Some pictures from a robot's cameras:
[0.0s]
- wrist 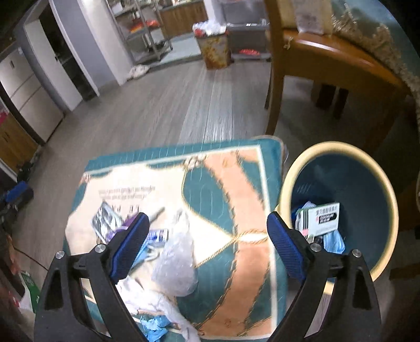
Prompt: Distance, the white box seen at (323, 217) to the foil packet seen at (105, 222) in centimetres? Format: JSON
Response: {"value_cm": 49}

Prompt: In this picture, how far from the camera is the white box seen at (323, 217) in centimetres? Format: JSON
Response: {"value_cm": 31}

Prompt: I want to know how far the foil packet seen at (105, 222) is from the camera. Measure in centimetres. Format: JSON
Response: {"value_cm": 27}

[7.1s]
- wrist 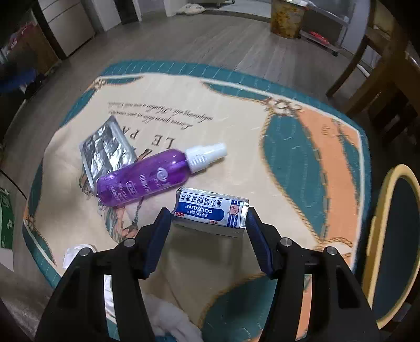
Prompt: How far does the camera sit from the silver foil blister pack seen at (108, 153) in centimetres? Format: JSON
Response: {"value_cm": 16}

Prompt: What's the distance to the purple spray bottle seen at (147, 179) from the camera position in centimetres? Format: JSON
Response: {"value_cm": 13}

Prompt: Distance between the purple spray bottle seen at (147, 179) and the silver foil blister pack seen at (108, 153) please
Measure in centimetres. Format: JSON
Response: {"value_cm": 8}

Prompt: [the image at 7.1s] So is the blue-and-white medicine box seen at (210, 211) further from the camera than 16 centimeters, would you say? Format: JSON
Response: {"value": false}

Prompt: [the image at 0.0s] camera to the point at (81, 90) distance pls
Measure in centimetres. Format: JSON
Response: {"value_cm": 174}

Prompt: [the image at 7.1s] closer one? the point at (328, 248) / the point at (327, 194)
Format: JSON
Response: {"value": "point at (328, 248)"}

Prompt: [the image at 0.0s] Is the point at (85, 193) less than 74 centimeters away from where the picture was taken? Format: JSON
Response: {"value": true}

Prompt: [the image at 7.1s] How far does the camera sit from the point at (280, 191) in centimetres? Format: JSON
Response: {"value_cm": 14}

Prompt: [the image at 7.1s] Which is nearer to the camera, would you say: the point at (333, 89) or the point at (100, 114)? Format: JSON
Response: {"value": "point at (100, 114)"}

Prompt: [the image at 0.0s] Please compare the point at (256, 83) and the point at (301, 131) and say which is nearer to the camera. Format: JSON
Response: {"value": "point at (301, 131)"}

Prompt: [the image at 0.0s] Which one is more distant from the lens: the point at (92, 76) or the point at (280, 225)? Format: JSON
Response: {"value": "point at (92, 76)"}

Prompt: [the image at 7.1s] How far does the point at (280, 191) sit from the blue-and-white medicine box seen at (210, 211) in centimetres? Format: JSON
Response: {"value_cm": 7}

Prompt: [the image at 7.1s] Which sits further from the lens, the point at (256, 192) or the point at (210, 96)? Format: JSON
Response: {"value": "point at (210, 96)"}

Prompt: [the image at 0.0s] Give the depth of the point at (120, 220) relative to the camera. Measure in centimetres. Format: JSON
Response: {"value_cm": 28}

